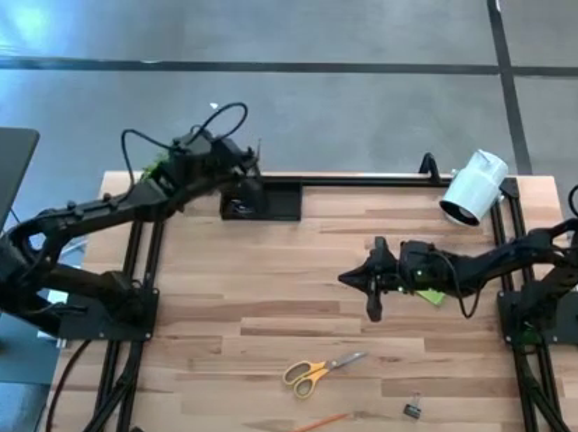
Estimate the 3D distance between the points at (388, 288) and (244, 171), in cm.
38.5
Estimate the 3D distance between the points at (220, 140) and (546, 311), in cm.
72.5
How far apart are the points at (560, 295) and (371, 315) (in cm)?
35.8
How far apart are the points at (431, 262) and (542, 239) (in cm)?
18.4
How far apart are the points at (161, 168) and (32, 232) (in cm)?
24.0
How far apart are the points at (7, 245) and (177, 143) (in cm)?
31.4
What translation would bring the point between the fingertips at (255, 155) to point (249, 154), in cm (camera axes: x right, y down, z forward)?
-1.0, 0.0, -1.4
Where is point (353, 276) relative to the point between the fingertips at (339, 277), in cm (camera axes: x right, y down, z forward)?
3.0, -0.4, -1.0
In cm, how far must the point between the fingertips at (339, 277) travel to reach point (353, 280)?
4.1
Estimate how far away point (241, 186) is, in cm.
90.7
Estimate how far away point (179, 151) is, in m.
0.790
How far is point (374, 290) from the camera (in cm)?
90.2
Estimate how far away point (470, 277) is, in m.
0.823
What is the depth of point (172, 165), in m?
0.804
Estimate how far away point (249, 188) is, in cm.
90.2
